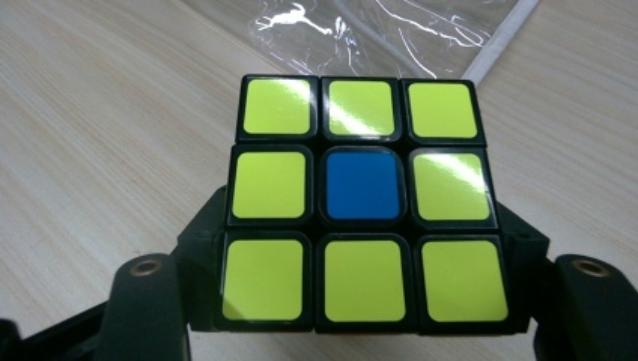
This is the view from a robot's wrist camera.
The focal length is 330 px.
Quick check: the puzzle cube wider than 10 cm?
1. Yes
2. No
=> 2. No
